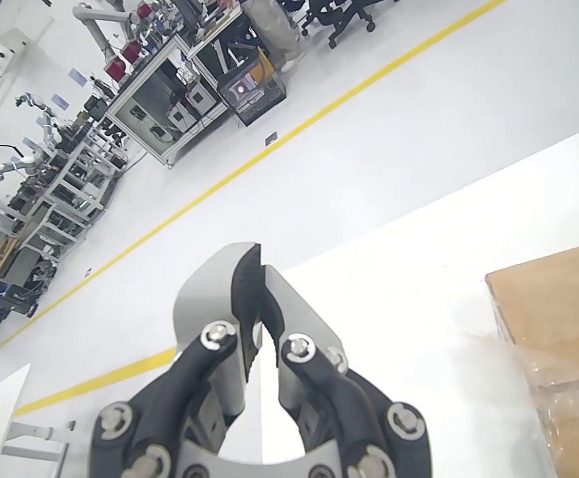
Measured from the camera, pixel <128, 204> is 3.7 meters away.
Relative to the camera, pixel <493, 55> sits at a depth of 1.6 meters.
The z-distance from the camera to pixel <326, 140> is 2.0 meters.
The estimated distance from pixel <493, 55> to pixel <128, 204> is 3.8 meters.
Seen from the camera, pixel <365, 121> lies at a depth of 1.9 meters.
